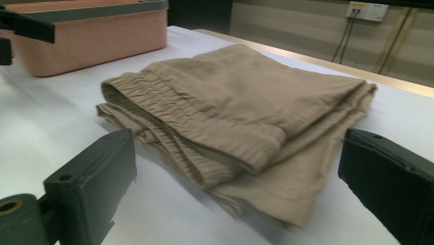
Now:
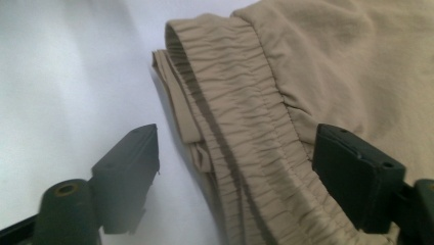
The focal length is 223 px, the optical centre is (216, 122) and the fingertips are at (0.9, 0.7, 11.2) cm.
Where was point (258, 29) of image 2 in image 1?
[154, 72]
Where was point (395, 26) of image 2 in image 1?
[232, 60]
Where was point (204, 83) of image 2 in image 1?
[132, 98]
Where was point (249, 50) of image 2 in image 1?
[153, 81]
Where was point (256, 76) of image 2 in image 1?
[161, 90]
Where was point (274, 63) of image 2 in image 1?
[169, 83]
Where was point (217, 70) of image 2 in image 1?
[138, 91]
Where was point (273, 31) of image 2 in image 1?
[162, 70]
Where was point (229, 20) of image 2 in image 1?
[137, 72]
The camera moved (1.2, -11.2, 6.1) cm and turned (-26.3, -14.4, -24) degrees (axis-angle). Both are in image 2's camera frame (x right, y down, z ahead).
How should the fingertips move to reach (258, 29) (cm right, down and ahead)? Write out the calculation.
Same point in image 1: (154, 72)
Lens distortion: small
With the camera's turn undone = (154, 72) rotated by (26.3, 14.4, 24) degrees = (259, -68)
Shift in y = -68 − 29 = -97 px
Pixels from centre = -68 − 122 = -190 px
Depth = (focal length × move down − pixels from centre × move ahead) ÷ shift = (223 × (-11.2) − (-190) × 6.1) ÷ (-97) = (-2497.6 − (-1159)) ÷ (-97) = -1338.6 ÷ (-97) = 13.8 cm
Right of the camera = (x − centre x) × depth ÷ focal length = (258 − 216) × 13.8 ÷ 223 = 2.6 cm
Down from the camera = (y − centre y) × depth ÷ focal length = (29 − 122) × 13.8 ÷ 223 = -5.8 cm
From the fingertips = (right, down, depth) − fingertips = (2.6, -5.8, 13.8) − (0.9, 0.7, 11.2) = (1.7, -6.5, 2.6) cm
Between the fingers? no
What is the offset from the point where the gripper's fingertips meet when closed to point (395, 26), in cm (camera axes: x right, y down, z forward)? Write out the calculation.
Same point in image 1: (232, 60)
Lens distortion: small
With the camera's turn undone = (232, 60) rotated by (26.3, 14.4, 24) degrees = (364, -53)
Shift in y = -53 − 26 = -79 px
Pixels from centre = -53 − 122 = -175 px
Depth = (focal length × move down − pixels from centre × move ahead) ÷ shift = (223 × (-11.2) − (-175) × 6.1) ÷ (-79) = (-2497.6 − (-1067.5)) ÷ (-79) = -1430.1 ÷ (-79) = 18.1 cm
Right of the camera ≈ 14.7 cm
Down from the camera ≈ -7.9 cm
From the fingertips = (right, down, depth) − fingertips = (14.7, -7.9, 18.1) − (0.9, 0.7, 11.2) = (13.8, -8.6, 6.9) cm
Between the fingers? no
